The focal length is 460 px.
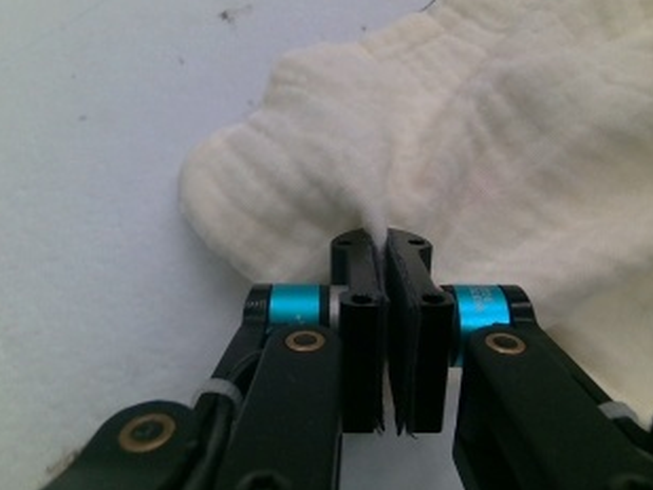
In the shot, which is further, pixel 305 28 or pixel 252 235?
pixel 305 28

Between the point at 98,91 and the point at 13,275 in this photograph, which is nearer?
the point at 13,275

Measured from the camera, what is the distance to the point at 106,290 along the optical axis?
0.127m

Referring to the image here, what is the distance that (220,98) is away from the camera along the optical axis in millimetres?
157

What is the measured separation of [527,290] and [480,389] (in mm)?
53

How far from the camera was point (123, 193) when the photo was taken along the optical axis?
140mm

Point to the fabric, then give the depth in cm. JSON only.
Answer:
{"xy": [563, 153], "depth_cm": 13.7}

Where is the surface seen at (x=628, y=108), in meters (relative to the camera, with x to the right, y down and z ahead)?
(0.092, -0.042, 0.138)

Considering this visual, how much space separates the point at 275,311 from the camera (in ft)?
0.273

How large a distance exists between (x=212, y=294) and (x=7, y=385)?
0.180 feet

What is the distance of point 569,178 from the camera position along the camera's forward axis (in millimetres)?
136

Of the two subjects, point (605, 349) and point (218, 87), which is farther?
point (218, 87)

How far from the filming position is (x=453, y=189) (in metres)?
0.132

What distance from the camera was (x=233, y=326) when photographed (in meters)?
0.123

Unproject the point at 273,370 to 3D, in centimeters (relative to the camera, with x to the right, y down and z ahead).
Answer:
(-0.7, 1.8, 6.5)

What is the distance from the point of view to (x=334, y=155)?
0.120 m

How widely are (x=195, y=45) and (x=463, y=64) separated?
0.098 metres

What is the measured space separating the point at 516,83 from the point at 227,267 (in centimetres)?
11.1
